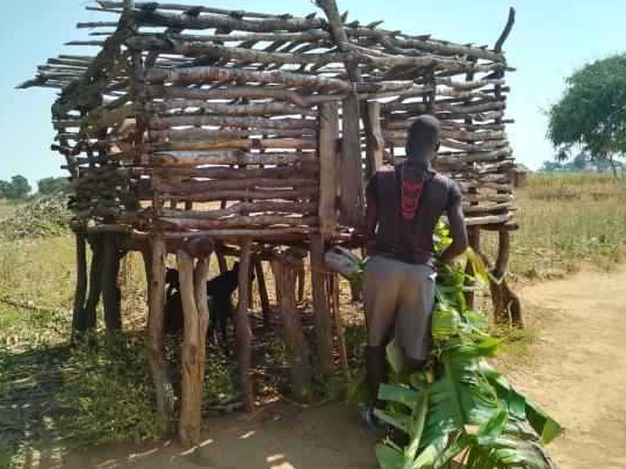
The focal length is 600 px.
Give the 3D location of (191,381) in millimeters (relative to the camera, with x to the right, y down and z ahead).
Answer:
(-851, 1026, 4178)

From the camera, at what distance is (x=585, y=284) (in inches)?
358

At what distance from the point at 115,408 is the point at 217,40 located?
9.20 ft

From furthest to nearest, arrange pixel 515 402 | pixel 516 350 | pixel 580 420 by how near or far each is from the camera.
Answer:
pixel 516 350 → pixel 580 420 → pixel 515 402

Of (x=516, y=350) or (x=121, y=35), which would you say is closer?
(x=121, y=35)

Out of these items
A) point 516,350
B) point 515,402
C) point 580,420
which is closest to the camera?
point 515,402

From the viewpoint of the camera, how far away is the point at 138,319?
689 cm

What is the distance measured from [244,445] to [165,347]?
1370 millimetres

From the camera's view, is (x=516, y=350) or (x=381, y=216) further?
(x=516, y=350)

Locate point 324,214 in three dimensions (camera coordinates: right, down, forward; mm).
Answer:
(94, -164, 4910)

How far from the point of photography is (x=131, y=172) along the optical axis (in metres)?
4.57

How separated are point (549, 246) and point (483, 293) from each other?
12.7ft

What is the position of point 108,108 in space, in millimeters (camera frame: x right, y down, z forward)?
(-1718, -1058, 5089)

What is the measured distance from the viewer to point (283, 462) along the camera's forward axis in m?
4.00

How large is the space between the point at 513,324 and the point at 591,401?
1787mm

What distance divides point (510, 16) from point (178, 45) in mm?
3796

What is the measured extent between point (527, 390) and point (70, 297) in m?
5.80

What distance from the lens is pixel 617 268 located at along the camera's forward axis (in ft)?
33.1

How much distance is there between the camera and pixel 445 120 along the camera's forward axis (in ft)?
20.1

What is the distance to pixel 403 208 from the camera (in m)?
3.86

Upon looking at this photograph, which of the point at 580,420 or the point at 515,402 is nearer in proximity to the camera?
the point at 515,402

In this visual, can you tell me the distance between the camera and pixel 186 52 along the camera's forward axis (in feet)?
14.6

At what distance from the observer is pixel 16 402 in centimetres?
489
